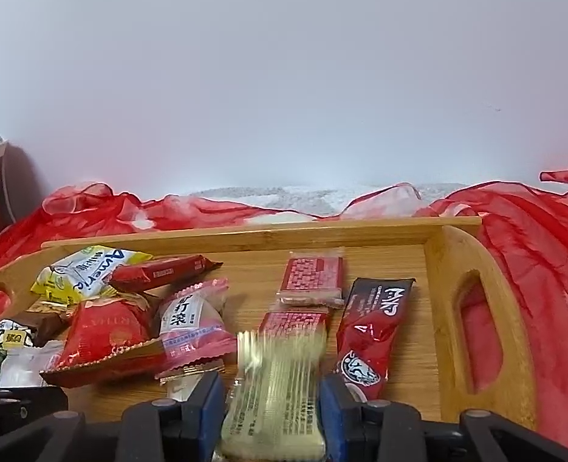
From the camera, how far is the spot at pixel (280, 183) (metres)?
Somewhere near 0.587 m.
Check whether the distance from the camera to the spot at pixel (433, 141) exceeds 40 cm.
yes
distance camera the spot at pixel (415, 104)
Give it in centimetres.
Approximately 50.8 cm.
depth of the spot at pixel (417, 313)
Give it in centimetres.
I'd estimate 24.4 cm.
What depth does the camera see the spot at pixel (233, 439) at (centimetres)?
The spot at pixel (233, 439) sits about 12.8 cm away.
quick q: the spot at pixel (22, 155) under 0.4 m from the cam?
no
